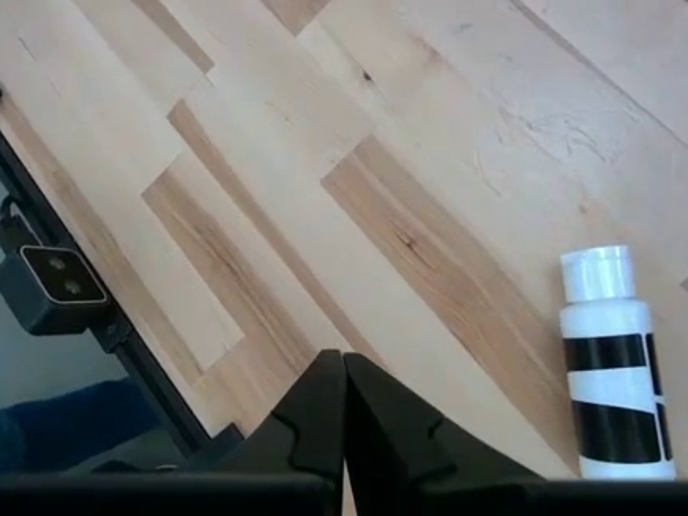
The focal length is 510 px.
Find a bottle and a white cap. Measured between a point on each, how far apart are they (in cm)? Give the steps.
Bottle: at (616, 392), depth ≈ 20.1 cm
White cap: at (598, 273), depth ≈ 20.9 cm
Difference in the image plane ≈ 4.7 cm
Depth difference = 20.9 - 20.1 = 0.8 cm
Distance = √(difference in the image plane² + depth difference²) = √(4.7² + 0.8²) = 4.8 cm
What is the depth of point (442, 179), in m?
0.260
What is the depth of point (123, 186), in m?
0.321
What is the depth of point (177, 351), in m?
0.303
